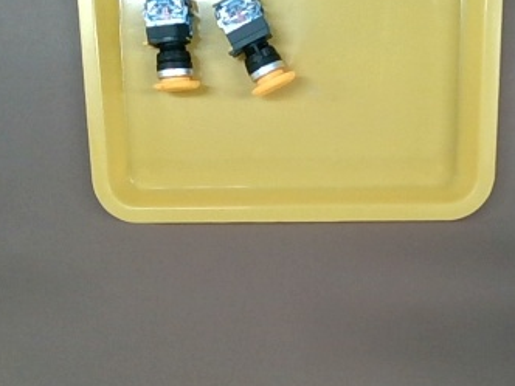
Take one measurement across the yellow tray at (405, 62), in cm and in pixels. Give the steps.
Physical size ≈ 33.7 cm
Edge pixels: (82, 51), (501, 47)
Size in pixels = √((501 − 82)² + (51 − 47)²) = 419 px
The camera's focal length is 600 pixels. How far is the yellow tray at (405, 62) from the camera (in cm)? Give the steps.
Depth = focal length × physical size / size in pixels = 600 × 33.7 / 419 = 48.3 cm
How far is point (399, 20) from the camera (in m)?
0.495
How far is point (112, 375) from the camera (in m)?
0.570
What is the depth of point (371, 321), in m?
0.545
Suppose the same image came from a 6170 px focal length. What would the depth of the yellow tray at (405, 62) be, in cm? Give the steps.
Depth = focal length × physical size / size in pixels = 6170 × 33.7 / 419 = 496.3 cm
